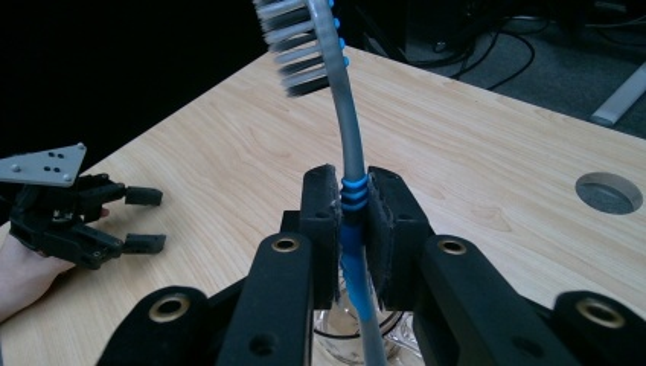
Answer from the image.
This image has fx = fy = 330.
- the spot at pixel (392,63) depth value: 0.509 meters.
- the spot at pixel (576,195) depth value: 0.310 meters.
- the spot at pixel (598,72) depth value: 1.263 meters.
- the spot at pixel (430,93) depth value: 0.445 meters.
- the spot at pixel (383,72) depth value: 0.499 meters.
